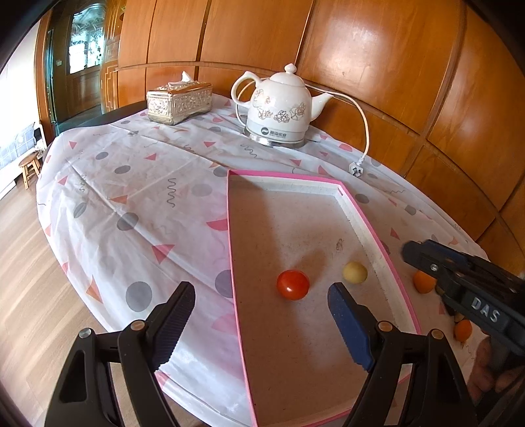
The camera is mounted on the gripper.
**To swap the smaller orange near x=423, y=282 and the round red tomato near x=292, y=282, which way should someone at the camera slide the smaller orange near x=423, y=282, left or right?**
left

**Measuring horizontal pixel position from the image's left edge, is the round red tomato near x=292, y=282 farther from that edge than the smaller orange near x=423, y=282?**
no

